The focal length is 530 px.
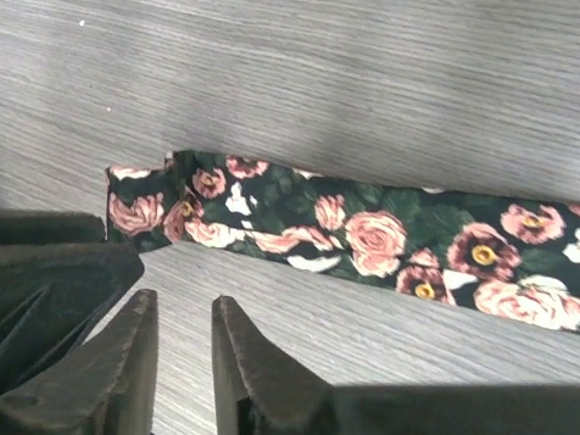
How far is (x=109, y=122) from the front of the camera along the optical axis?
0.267m

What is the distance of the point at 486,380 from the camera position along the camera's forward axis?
22.9 cm

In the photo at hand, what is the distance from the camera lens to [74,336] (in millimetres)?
164

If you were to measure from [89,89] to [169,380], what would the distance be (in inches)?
6.55

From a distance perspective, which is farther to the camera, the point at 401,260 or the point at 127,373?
the point at 401,260

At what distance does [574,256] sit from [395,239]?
5.8 centimetres

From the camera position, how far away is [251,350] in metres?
0.100

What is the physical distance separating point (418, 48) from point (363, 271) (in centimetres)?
8.9

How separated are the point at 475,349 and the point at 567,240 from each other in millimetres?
58

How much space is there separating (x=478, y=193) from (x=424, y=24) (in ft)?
0.216

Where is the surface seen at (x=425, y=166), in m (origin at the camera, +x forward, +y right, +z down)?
(0.220, 0.052, -0.020)

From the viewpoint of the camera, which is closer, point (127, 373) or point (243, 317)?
point (127, 373)

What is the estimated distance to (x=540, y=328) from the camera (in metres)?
0.218

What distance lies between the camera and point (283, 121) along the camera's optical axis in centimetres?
23.6

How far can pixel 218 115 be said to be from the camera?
245mm

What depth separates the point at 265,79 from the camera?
0.768 feet

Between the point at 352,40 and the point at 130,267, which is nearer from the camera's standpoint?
the point at 130,267

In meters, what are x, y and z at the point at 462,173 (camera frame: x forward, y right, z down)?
(0.216, 0.064, -0.016)

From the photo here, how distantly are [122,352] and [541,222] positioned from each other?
0.159 m

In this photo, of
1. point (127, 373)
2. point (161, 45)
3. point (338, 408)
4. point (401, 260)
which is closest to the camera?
point (338, 408)

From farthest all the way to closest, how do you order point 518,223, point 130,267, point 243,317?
1. point 518,223
2. point 130,267
3. point 243,317

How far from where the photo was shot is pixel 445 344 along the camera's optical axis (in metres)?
0.232

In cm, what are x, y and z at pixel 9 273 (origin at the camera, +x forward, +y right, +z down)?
(13.9, -8.0, 1.6)
